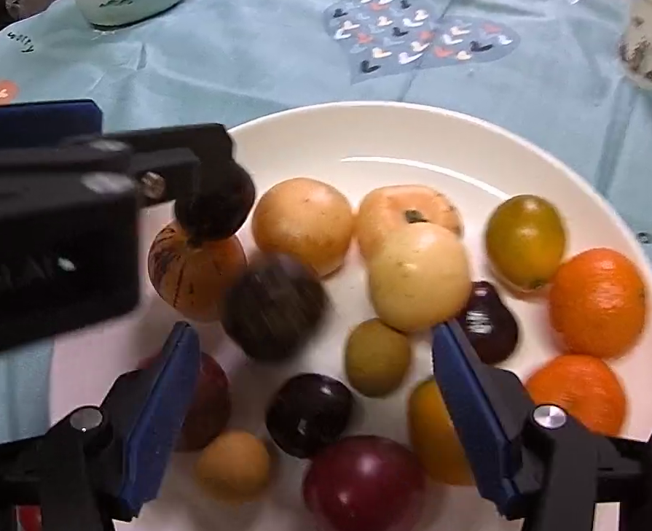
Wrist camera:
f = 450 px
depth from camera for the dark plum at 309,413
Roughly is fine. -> The estimated depth of the dark plum at 309,413 from the camera is 15 cm.
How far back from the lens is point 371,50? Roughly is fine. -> Point 371,50 sits 32 cm from the camera.
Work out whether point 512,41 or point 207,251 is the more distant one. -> Checking point 512,41 against point 207,251, the farther from the camera turns out to be point 512,41.
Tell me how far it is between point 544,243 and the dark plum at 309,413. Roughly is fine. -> Point 544,243 and the dark plum at 309,413 sit about 11 cm from each other.
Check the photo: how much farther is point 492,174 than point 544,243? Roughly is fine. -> Seen from the camera, point 492,174 lies further off than point 544,243 by about 4 cm.
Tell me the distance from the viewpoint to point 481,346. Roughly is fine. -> Point 481,346 lies at roughly 16 cm from the camera.
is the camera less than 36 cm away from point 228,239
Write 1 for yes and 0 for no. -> 1
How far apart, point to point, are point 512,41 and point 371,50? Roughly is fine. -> The straight-line distance between point 512,41 and point 371,50 is 12 cm.
